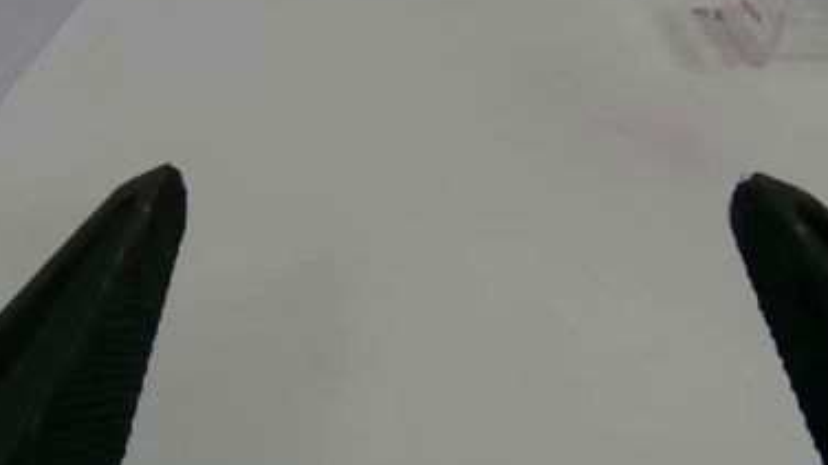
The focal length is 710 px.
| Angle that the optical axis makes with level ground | 44° |
